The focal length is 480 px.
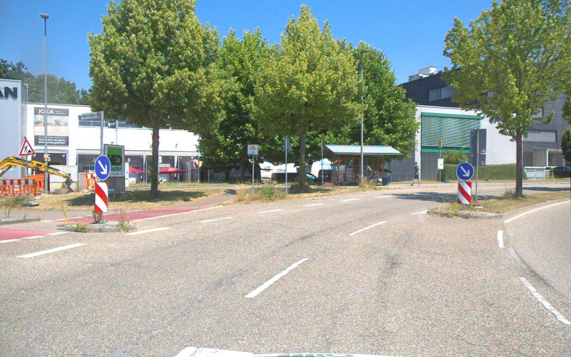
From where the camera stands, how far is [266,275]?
23.7 ft

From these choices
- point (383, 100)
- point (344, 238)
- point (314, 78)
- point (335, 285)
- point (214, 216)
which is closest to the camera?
point (335, 285)

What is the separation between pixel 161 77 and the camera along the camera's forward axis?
64.8ft

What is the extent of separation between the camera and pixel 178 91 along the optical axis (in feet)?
66.4

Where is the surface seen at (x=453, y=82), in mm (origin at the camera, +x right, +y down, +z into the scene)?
(7473, -4065, 21998)

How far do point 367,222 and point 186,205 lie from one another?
961 centimetres

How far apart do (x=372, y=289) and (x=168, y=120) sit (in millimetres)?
16687

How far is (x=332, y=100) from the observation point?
23439 mm

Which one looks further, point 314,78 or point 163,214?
point 314,78

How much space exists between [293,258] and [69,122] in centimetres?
5369

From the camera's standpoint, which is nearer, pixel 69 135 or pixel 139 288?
pixel 139 288

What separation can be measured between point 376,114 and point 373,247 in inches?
1124

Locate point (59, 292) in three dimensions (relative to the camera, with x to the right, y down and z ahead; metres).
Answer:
(-2.87, 1.38, 5.98)

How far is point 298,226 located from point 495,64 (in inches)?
540

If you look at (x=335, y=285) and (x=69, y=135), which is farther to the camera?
(x=69, y=135)

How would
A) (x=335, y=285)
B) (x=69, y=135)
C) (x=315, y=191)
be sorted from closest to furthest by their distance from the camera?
(x=335, y=285) → (x=315, y=191) → (x=69, y=135)

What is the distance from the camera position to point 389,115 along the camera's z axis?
37241 millimetres

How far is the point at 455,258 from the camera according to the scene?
8982mm

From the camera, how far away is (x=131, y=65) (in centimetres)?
2008

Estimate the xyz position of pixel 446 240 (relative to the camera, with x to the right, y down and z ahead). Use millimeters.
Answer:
(3588, 1426, 11048)

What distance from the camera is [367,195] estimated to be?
2473 centimetres

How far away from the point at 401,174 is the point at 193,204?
30.9m

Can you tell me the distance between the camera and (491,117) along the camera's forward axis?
22010 millimetres
